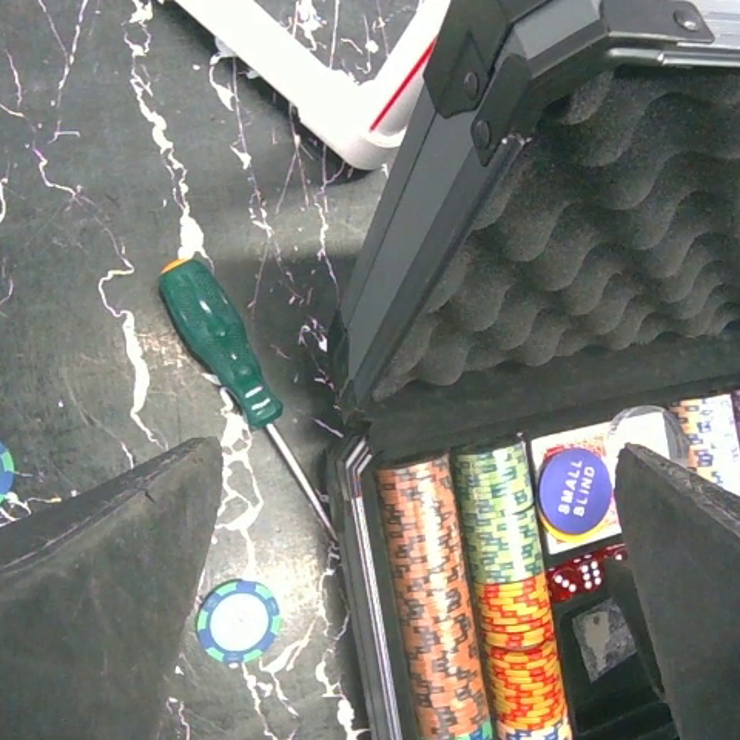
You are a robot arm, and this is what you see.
Along the approach direction, how far is the green-handled screwdriver at (221, 344) past the fingertips? Around 0.130 meters.
How far left or right of the fingertips is the green-handled screwdriver at (221, 344)? Left 0.094 meters.
